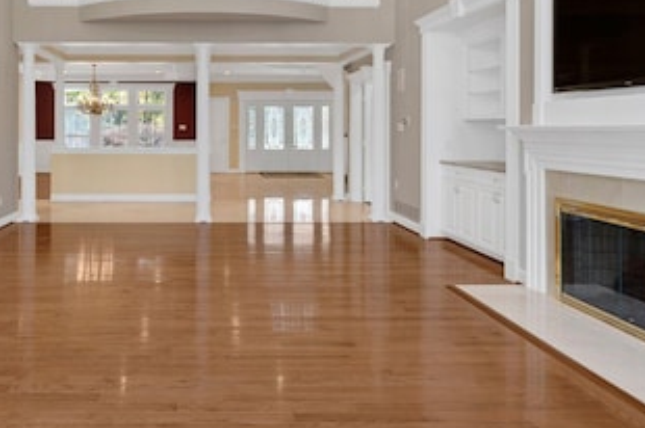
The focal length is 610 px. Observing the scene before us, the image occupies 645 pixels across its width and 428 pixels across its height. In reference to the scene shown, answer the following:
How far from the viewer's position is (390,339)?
11.7 feet

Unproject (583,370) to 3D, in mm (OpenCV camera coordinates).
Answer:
(1166, 699, 3245)

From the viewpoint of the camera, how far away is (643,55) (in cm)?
349

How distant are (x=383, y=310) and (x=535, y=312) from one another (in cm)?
89

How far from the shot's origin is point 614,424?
108 inches

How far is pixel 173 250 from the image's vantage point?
226 inches

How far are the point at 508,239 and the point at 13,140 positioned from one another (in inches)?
218

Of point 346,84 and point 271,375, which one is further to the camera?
point 346,84

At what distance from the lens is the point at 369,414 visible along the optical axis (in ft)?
8.69

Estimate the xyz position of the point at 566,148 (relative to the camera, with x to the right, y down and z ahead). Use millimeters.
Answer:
(1467, -433, 4110)

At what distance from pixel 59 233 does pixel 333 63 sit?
213 inches

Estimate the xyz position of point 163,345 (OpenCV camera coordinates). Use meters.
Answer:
(-0.85, 0.69, 3.24)

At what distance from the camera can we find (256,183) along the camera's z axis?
1301 centimetres

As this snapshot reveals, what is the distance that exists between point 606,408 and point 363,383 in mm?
965

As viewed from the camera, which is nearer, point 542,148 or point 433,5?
point 542,148

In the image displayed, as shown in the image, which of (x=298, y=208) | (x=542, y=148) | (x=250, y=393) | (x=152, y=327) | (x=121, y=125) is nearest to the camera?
(x=250, y=393)

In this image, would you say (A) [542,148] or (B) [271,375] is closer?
(B) [271,375]

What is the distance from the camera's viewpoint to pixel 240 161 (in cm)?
1642

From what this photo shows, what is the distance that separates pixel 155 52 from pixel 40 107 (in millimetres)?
7797

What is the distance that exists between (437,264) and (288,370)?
2754mm

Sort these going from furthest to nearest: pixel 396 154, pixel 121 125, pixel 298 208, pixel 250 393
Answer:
1. pixel 121 125
2. pixel 298 208
3. pixel 396 154
4. pixel 250 393

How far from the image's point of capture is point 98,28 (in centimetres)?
702

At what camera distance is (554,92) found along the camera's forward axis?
4334 mm
